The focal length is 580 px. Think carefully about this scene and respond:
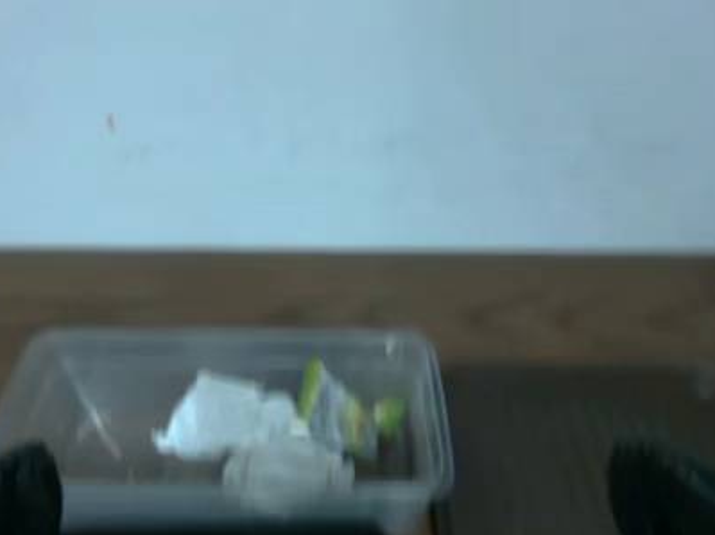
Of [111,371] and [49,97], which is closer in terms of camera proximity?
[111,371]

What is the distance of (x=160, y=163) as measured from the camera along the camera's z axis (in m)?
0.591

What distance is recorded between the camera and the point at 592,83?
0.551 metres

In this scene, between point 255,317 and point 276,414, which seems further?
point 255,317

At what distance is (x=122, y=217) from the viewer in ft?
2.087

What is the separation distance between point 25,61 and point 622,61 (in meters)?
0.544

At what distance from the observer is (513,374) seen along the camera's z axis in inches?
22.17

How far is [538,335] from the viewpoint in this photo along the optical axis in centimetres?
60.5

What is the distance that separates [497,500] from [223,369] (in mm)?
247

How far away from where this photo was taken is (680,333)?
2.022ft

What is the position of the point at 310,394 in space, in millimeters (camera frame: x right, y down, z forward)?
(-38, 101, 465)

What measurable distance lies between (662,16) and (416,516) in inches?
18.21

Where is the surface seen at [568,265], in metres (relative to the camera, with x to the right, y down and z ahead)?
(0.243, -0.002, 0.684)

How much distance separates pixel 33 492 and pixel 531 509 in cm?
45.6

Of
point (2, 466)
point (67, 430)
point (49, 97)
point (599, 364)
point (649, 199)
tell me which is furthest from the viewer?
point (649, 199)

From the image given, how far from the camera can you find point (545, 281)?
662mm

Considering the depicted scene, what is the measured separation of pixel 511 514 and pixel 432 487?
125mm

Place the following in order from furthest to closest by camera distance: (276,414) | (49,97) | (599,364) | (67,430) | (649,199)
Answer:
(649,199) > (599,364) > (49,97) > (67,430) > (276,414)

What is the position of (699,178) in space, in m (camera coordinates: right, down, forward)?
(0.363, -0.095, 0.631)

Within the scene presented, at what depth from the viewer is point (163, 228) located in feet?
2.128

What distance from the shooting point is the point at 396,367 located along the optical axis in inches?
18.91

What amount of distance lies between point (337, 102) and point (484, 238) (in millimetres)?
240

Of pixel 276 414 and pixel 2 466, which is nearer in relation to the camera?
pixel 2 466
